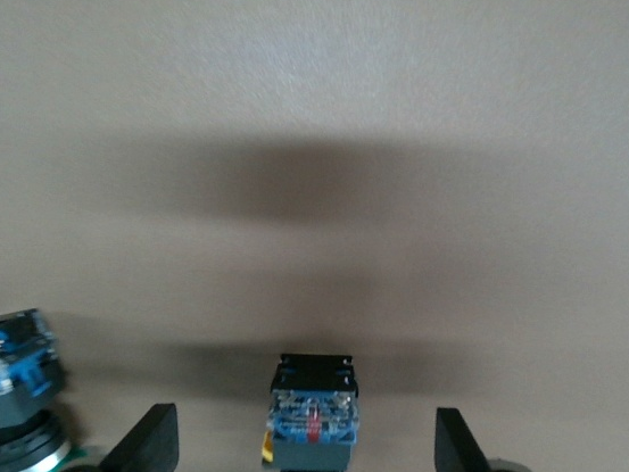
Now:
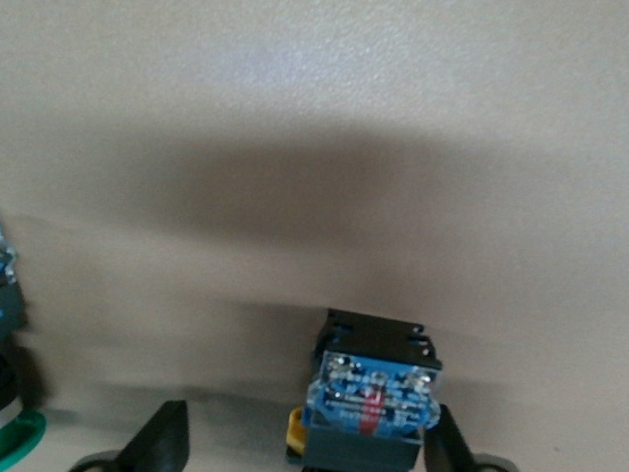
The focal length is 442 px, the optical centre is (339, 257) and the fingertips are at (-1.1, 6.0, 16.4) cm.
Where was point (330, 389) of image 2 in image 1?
[282, 415]
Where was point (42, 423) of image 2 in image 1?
[85, 456]
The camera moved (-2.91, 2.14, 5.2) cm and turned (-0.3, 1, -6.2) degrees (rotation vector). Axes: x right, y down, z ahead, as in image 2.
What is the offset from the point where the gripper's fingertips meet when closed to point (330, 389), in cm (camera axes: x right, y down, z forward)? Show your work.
In image 1: (282, 415)
Lens distortion: small
Corrected for the turn = (282, 415) rotated by (0.3, -1, 6.2) degrees = (258, 405)
Shift in x = 258 − 330 = -72 px
Pixels from centre = 258 − 339 = -81 px
Depth = (focal length × move right − pixels from centre × move ahead) ÷ shift = (442 × (-2.91) − (-81) × 5.2) ÷ (-72) = (-1286.22 − (-421.2)) ÷ (-72) = -865.02 ÷ (-72) = 12.0 cm
Right of the camera = (x − centre x) × depth ÷ focal length = (330 − 339) × 12.0 ÷ 442 = -0.2 cm
Down from the camera = (y − centre y) × depth ÷ focal length = (389 − 257) × 12.0 ÷ 442 = 3.6 cm
From the fingertips = (right, down, depth) − fingertips = (-0.2, 3.6, 12.0) − (-1.1, 6.0, 16.4) = (0.9, -2.4, -4.4) cm
Is that point where the fingertips would close? no
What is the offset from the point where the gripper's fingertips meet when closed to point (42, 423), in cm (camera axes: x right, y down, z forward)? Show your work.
In image 1: (85, 456)
Lens distortion: small, but the shift is too small to rely on once the turn is undone
Depth ≈ 14.4 cm
Right of the camera ≈ -9.8 cm
Down from the camera ≈ 5.5 cm
From the fingertips = (right, down, depth) − fingertips = (-9.8, 5.5, 14.4) − (-1.1, 6.0, 16.4) = (-8.7, -0.5, -2.0) cm
Is that point where the fingertips would close? no
